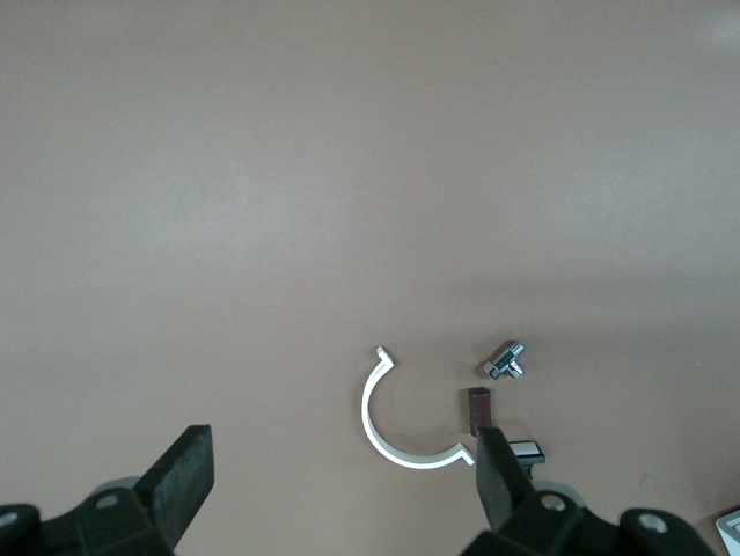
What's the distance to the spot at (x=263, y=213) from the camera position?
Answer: 0.60 meters.
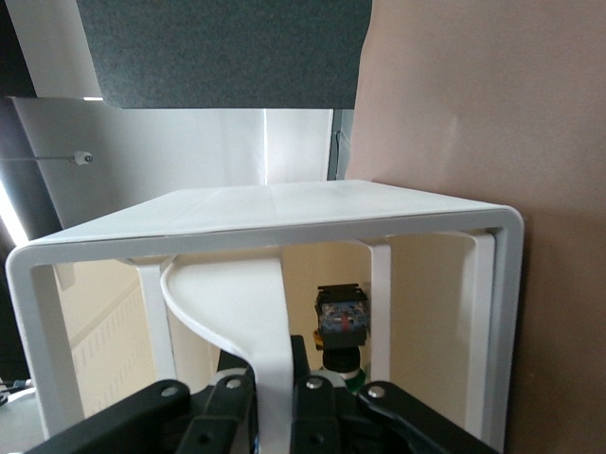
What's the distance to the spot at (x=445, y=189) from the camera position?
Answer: 0.33 meters.
